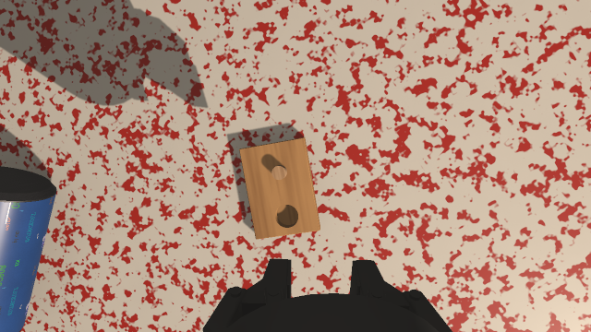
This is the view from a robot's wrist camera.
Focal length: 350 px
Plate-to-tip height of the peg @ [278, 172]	7mm
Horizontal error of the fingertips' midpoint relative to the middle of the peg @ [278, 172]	54mm
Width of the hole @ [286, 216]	17mm
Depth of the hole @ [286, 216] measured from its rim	8mm
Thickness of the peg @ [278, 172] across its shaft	10mm
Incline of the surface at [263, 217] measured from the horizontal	0 deg
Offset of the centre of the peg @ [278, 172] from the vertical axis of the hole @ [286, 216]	32mm
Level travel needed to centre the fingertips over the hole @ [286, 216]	31mm
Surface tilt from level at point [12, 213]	60 deg
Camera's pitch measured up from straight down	9 deg
